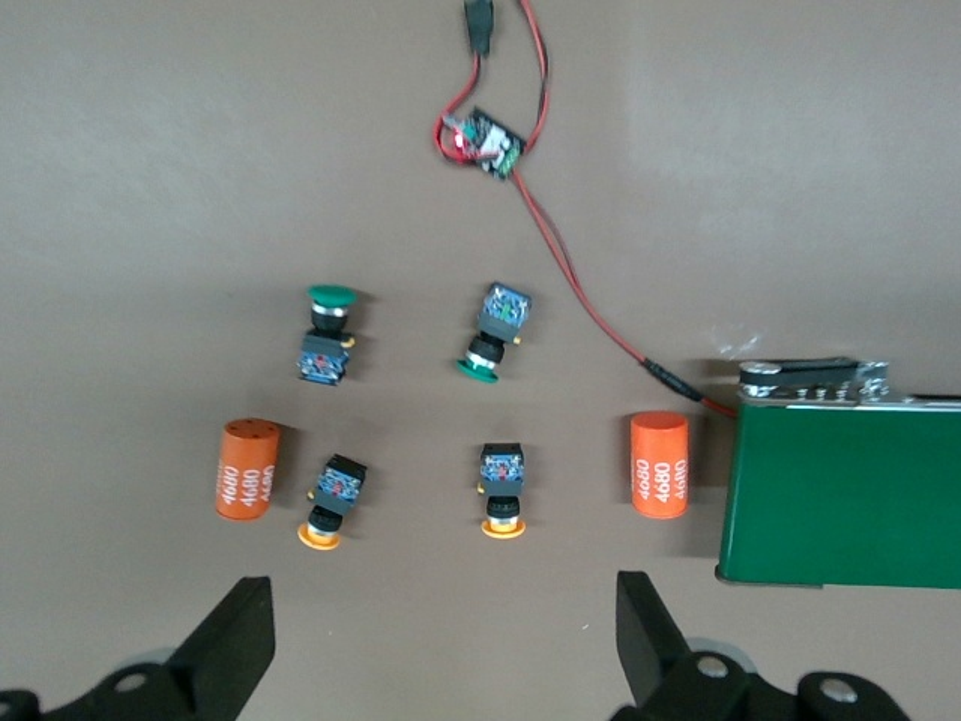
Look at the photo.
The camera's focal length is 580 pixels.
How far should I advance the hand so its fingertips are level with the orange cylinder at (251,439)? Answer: 0.324 metres
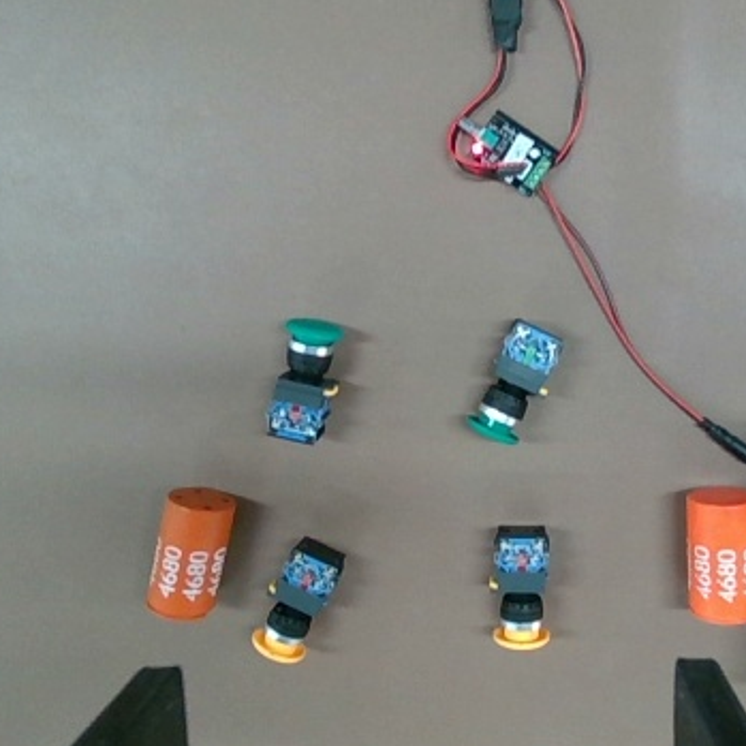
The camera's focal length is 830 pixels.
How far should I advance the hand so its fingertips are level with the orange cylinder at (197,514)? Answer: 0.375 metres
